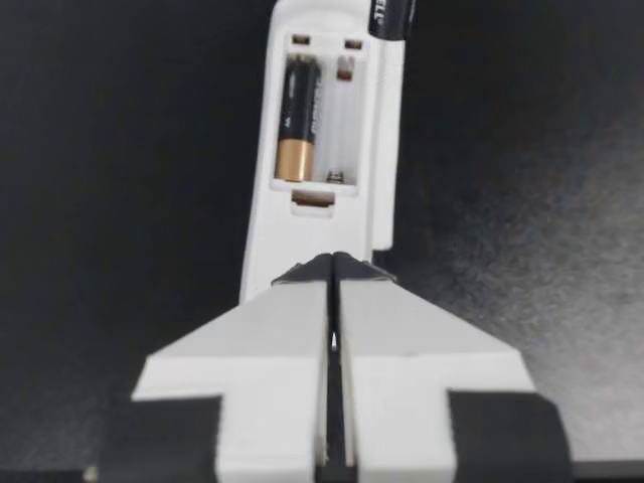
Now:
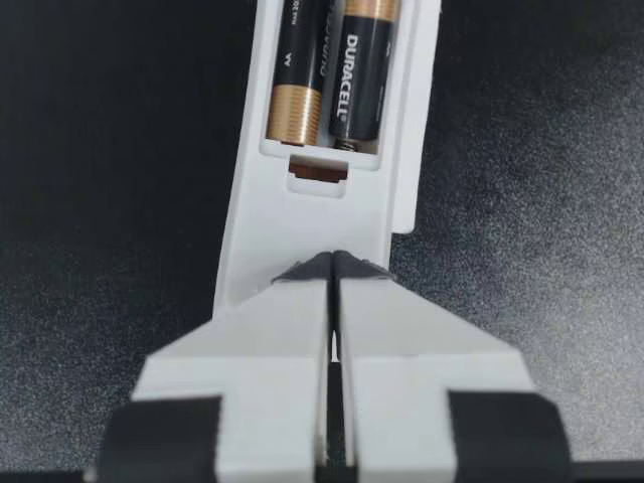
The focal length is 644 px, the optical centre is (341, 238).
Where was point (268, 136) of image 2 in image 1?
[275, 176]
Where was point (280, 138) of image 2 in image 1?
[284, 177]
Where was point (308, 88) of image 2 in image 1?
[303, 140]
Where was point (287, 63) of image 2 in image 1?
[287, 125]
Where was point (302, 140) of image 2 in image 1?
[300, 178]
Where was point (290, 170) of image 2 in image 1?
[292, 200]
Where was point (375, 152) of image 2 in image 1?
[355, 182]
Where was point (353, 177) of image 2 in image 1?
[339, 202]
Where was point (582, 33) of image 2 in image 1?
[512, 89]
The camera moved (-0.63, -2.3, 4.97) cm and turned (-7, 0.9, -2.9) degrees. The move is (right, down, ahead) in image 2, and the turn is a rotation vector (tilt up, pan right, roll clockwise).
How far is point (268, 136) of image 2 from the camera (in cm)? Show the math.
Match in image 1: (275, 176)
Lens distortion: small
Without the rotation = (275, 176) rotated by (7, -0.9, 2.9) degrees = (269, 91)
Shift in y = 91 - 136 = -45 px
Pixels from centre = 91 - 238 = -147 px
Depth = (focal length * move down - pixels from centre * move ahead) / shift = (644 * (-2.3) - (-147) * 4.97) / (-45) = (-1481.2 - (-730.59)) / (-45) = -750.61 / (-45) = 16.7 cm
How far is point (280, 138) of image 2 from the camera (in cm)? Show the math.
Match in image 1: (284, 177)
Lens distortion: small
Without the rotation = (284, 177) rotated by (7, -0.9, 2.9) degrees = (278, 93)
Shift in y = 93 - 138 = -45 px
Pixels from centre = 93 - 238 = -145 px
Depth = (focal length * move down - pixels from centre * move ahead) / shift = (644 * (-2.3) - (-145) * 4.97) / (-45) = (-1481.2 - (-720.65)) / (-45) = -760.55 / (-45) = 16.9 cm
